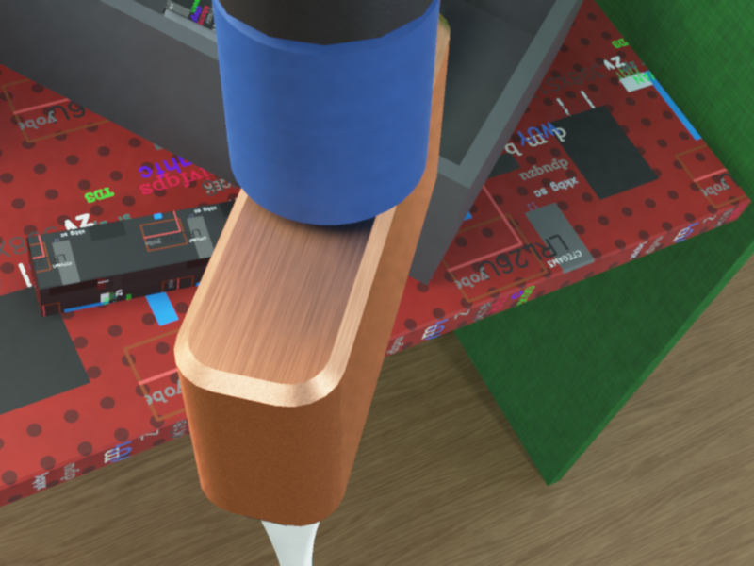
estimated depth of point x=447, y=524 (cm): 143
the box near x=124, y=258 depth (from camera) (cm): 76
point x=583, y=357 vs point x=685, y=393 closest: point x=583, y=357
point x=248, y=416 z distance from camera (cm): 24
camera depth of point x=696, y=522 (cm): 150
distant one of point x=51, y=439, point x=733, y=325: point x=733, y=325
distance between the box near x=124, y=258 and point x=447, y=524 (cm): 79
